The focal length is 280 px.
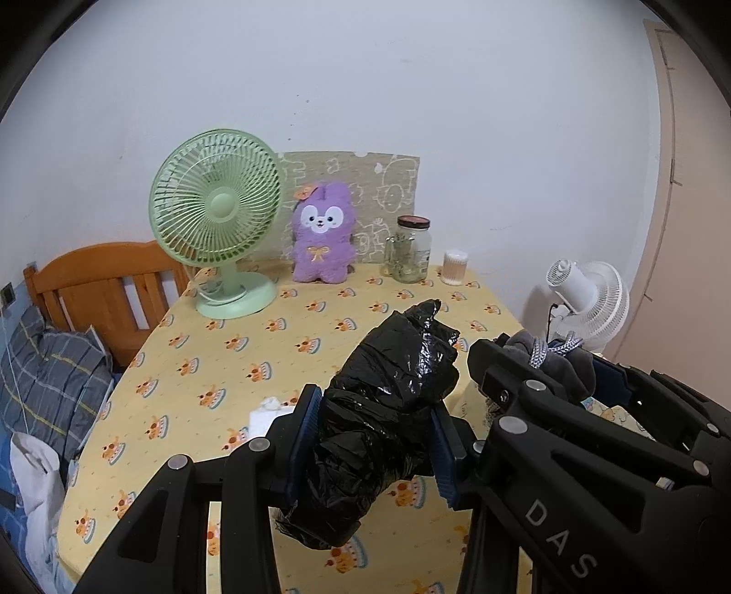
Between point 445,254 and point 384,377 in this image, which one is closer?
point 384,377

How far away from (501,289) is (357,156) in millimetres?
562

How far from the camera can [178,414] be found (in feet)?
0.911

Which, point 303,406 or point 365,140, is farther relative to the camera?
point 365,140

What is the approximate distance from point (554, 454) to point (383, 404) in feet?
0.199

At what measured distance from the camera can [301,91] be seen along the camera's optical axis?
454 millimetres

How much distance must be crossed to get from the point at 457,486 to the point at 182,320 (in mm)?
539

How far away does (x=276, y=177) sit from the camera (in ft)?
1.241

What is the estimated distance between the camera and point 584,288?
597mm

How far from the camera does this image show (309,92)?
0.459 metres

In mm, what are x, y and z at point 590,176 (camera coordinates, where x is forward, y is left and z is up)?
(602, -713, 458)

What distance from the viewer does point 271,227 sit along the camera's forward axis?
430mm

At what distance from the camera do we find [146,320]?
2.182ft

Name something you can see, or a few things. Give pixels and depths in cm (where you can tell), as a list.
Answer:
- cotton-swab tub [455, 267]: 60.7 cm
- crumpled black plastic bag [389, 411]: 9.2 cm
- wooden bedhead [105, 283]
- yellow tablecloth [256, 338]: 42.0 cm
- purple plush bunny [322, 233]: 55.0 cm
- green desk fan [215, 220]: 33.3 cm

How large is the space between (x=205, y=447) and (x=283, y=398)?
0.380ft

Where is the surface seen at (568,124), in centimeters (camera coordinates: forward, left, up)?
(51.2, -58.7, 57.3)

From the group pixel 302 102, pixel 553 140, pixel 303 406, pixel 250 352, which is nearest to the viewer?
pixel 303 406

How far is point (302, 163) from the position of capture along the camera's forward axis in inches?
21.70
